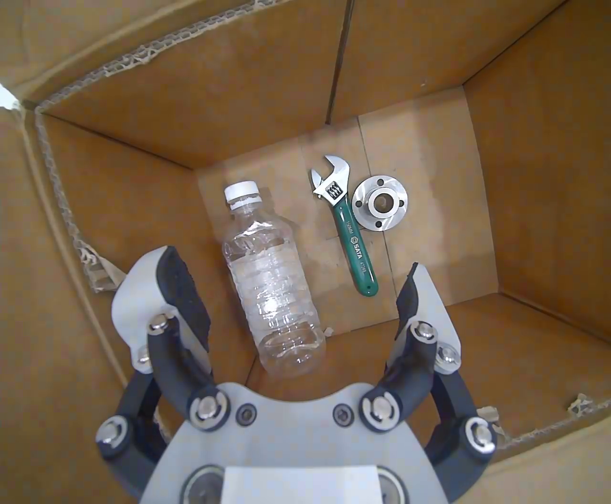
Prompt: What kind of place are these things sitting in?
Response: They are lying on the bottom of an open cardboard box.

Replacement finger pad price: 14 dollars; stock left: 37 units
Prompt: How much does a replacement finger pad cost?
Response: A replacement finger pad costs 14 dollars.

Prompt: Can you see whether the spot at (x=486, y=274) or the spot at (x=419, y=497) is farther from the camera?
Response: the spot at (x=486, y=274)

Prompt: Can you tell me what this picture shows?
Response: A gripper reaches into a cardboard box holding a clear plastic bottle with a white cap, a green-handled adjustable wrench and a round metal flange.

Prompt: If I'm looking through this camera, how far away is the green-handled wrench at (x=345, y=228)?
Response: roughly 505 mm

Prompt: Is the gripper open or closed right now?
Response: It is open.

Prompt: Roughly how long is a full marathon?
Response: A full marathon is about 42.2 kilometres long.

